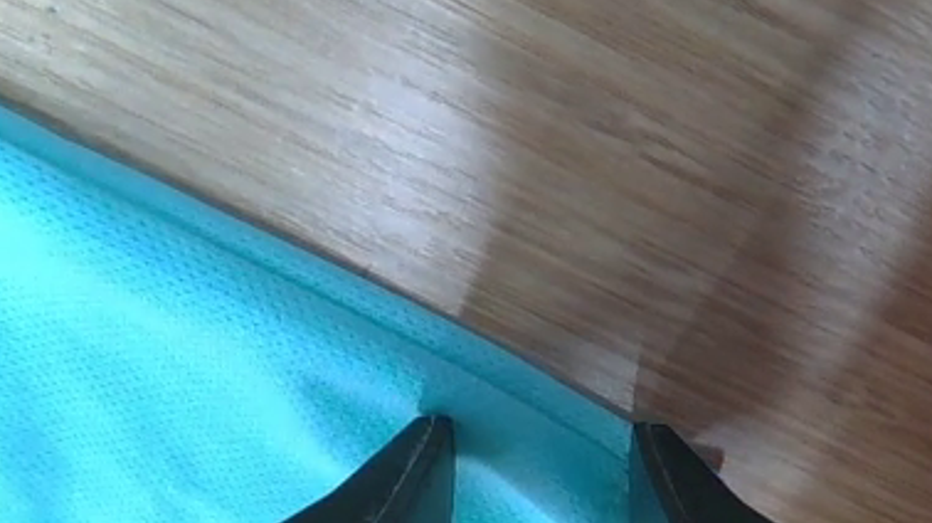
In this wrist-cam shot, is the cloth @ (43, 371) right of the fingers? Format: JSON Answer: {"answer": false}
how much further forward from the jaw tips to the cloth @ (43, 371)
(Unit: millimetres) Format: JSON Answer: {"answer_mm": 13}
